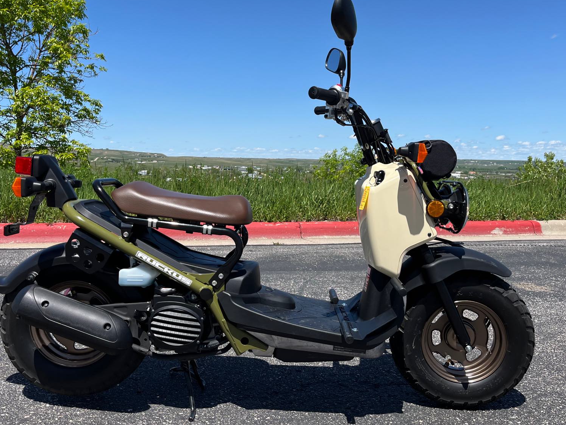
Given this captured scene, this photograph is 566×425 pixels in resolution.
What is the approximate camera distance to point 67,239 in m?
6.47

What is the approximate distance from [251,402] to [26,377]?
1.16 m

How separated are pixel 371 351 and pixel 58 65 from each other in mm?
18515

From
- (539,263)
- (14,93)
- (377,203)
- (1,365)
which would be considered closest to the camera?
(377,203)

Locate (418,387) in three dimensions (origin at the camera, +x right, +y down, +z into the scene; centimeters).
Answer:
(70, 89, 250)

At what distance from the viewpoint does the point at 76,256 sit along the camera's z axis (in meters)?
2.49

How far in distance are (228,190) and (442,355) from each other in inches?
236

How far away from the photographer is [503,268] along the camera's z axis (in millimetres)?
2432

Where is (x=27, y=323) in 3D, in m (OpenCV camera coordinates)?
(-1.23, 0.53, 2.43)

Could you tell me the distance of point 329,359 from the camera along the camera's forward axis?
8.17 feet

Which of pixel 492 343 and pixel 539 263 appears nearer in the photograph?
pixel 492 343

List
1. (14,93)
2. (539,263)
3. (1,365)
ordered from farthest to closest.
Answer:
1. (14,93)
2. (539,263)
3. (1,365)

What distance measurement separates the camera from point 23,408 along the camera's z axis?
2.59 meters

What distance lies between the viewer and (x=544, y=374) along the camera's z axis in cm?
294

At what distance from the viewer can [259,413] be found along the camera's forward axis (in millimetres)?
2521

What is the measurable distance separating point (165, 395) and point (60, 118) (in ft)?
53.5

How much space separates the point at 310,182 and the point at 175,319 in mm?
6520

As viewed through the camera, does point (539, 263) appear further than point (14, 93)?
No

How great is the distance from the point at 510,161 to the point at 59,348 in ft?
197

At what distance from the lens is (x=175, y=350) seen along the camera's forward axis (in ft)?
7.95

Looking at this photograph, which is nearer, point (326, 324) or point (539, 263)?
point (326, 324)

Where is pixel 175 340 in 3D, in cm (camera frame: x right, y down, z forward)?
(-52, 61, 240)

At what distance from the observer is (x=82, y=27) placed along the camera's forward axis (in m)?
18.1
